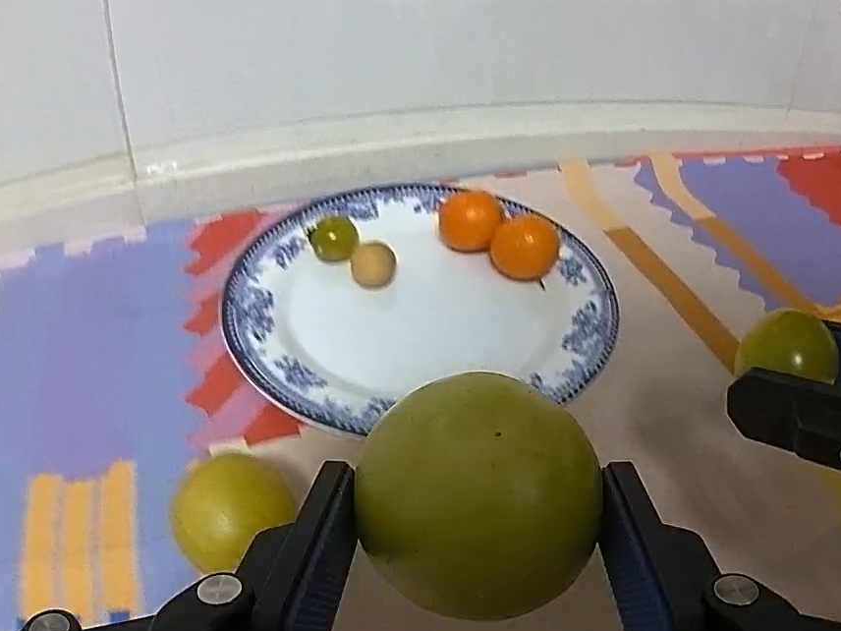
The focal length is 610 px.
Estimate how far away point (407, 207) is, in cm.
40.1
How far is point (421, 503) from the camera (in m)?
0.096
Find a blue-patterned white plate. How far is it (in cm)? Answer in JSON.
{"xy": [327, 348], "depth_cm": 30.5}
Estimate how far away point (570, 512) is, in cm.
10.0
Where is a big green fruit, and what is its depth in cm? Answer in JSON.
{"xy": [480, 486], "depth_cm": 9.5}
